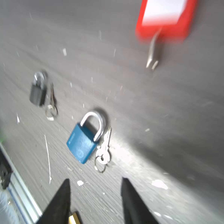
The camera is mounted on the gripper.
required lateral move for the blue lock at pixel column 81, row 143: Left
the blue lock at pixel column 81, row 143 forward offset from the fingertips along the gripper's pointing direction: 0.061 m
